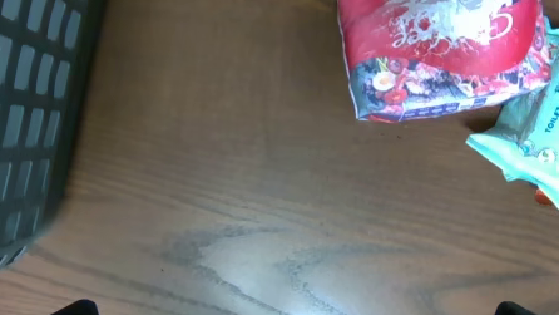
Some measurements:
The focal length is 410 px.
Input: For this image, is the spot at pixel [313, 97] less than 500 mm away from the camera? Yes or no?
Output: yes
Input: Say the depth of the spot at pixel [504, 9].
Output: 263 mm
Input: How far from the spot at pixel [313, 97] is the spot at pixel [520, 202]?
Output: 188 mm
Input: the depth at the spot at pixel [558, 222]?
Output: 318 mm
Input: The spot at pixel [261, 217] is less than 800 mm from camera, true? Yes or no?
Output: yes
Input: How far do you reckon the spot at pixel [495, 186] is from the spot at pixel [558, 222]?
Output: 59 mm
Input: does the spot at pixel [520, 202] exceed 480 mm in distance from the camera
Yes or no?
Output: no
